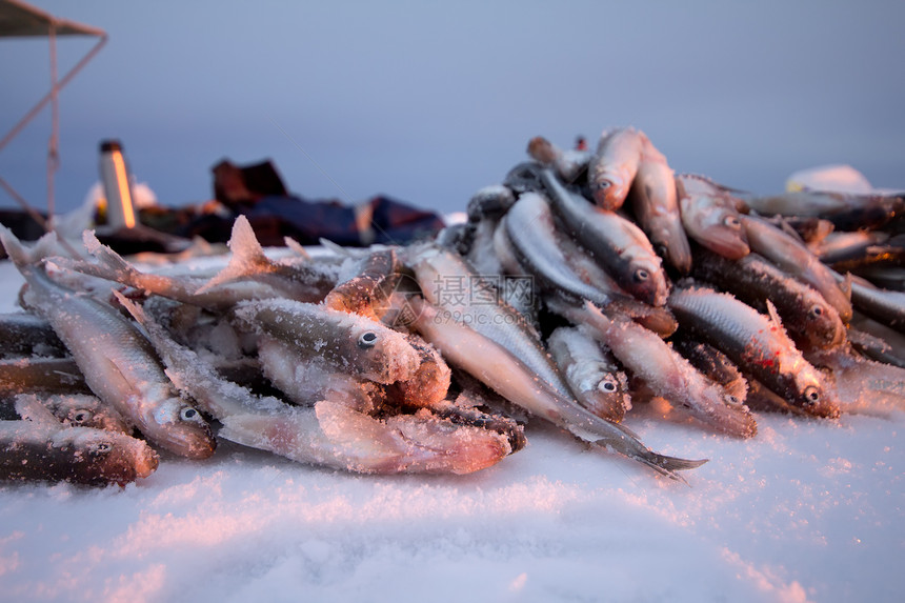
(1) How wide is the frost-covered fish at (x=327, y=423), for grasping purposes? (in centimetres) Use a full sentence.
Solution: The physical width of the frost-covered fish at (x=327, y=423) comes out to 2.9 centimetres.
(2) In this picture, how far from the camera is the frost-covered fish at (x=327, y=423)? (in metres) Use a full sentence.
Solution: Looking through the camera, the frost-covered fish at (x=327, y=423) is about 0.271 metres away.
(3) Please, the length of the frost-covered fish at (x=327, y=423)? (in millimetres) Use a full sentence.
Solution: The longest visible dimension of the frost-covered fish at (x=327, y=423) is 180 millimetres.
